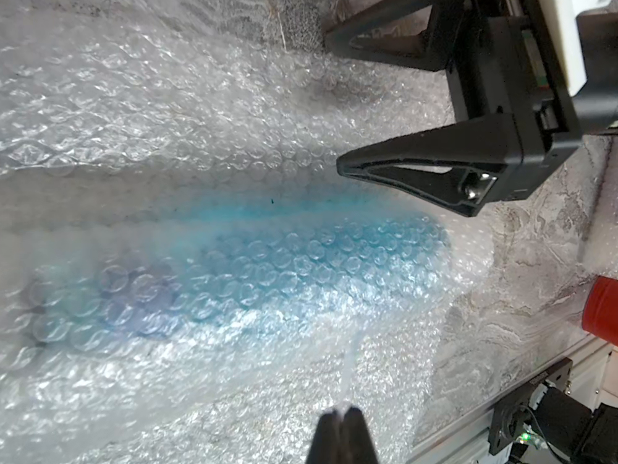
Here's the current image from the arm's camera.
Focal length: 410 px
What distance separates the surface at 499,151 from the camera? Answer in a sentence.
The depth is 16.3 cm.
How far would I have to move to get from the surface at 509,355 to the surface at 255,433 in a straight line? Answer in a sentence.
I'd say 33.6 cm.
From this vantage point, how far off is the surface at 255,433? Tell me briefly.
Roughly 28.3 cm from the viewpoint.
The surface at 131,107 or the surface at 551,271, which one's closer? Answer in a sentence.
The surface at 131,107 is nearer the lens.
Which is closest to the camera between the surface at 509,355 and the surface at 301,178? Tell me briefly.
Should be the surface at 301,178.
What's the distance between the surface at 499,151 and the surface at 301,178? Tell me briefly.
Best guess: 11.4 cm.
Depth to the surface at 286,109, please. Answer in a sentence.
It's about 22.4 cm away.
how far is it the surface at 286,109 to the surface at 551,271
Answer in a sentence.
That's roughly 41.6 cm.
